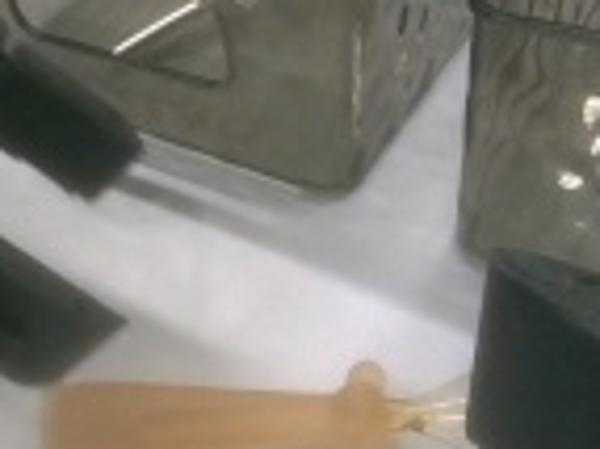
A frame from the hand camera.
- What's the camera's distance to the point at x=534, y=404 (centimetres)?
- Approximately 9.5 cm.
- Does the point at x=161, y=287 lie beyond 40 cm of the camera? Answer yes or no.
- no
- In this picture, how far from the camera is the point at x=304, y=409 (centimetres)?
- The depth is 21.0 cm.
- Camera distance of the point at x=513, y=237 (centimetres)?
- Close to 24.4 cm.
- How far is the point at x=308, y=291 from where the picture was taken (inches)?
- The point at x=308, y=291 sits about 9.9 in away.
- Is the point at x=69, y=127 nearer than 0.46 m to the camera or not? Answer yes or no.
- yes
